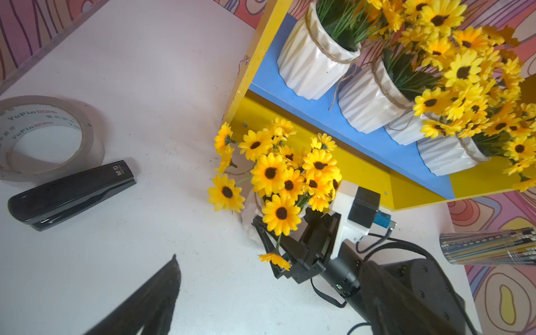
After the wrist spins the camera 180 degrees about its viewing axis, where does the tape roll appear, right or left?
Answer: right
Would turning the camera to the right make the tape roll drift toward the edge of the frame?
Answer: yes
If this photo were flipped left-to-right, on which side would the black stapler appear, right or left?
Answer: right
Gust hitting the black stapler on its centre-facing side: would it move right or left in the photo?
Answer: left
